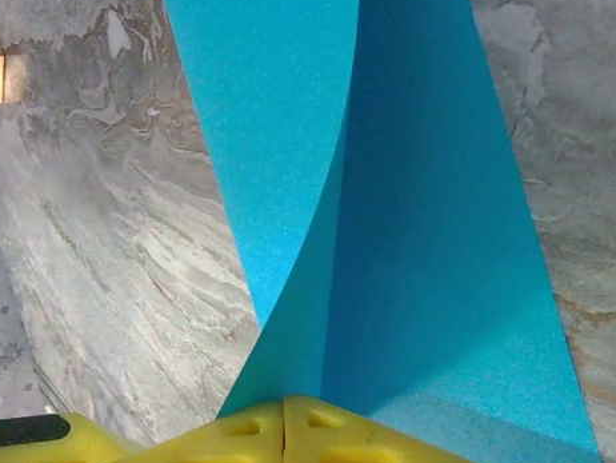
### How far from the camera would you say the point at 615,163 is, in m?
roughly 0.081 meters

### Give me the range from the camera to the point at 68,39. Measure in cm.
roughly 24.7 centimeters

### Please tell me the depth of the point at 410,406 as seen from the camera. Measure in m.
roughly 0.122 meters

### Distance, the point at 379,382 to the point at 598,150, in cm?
roughly 7.1 centimeters

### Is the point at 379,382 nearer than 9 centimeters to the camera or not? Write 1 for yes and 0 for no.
0

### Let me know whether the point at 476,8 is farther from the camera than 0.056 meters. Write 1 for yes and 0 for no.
1

